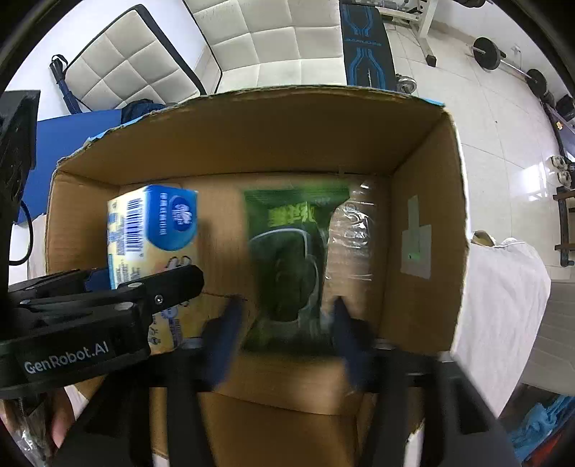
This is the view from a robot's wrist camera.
Measured in 3D, the distance from the box seen at 424,172 to the spot at pixel 185,117 is 13.2 centimetres.
Measured in 3D, the distance from the spot at pixel 246,279 to the spot at pixel 261,139 is 11.3 centimetres.
Measured in 3D, the distance from the spot at pixel 104,166 to the spot at pixel 176,295 is 14.5 centimetres.
Measured in 3D, the distance from the spot at pixel 124,188 to the spot at pixel 475,211 is 119.8 centimetres.
Between the spot at pixel 124,188 and the box seen at 424,172, the one more in the foreground is the box seen at 424,172.
Checking the spot at pixel 185,117 against the spot at pixel 246,279, the farther from the camera turns out to be the spot at pixel 246,279.
Relative to the spot at pixel 261,139, the spot at pixel 475,211 is further back by 62.1 centimetres.
The estimated depth of the spot at pixel 176,295 from the camera is 10.8 centimetres.
